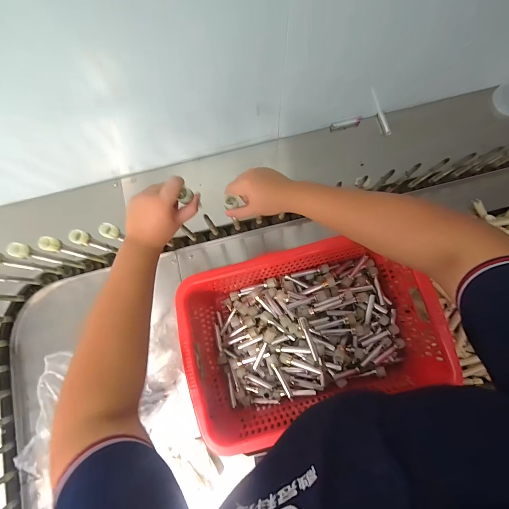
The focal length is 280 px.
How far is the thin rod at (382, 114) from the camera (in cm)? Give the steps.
Edge pixels: (371, 89), (388, 135)
Actual size ~ 12.0 cm
Apparent size = sqrt((388 - 371)**2 + (135 - 89)**2) = 49 px
Depth = focal length * actual size / apparent size = 280 * 12.0 / 49 = 68.6 cm
